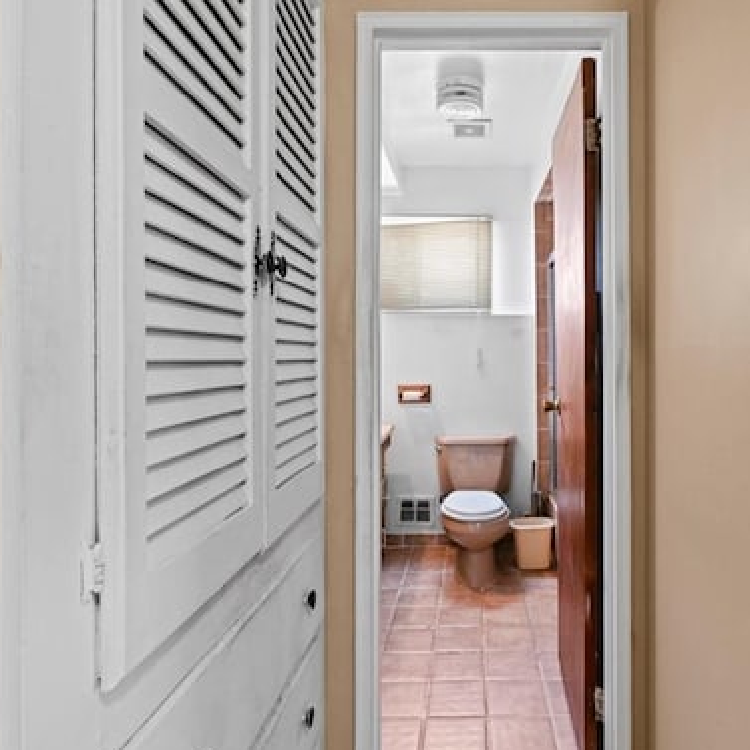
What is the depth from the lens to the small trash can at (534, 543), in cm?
387.5
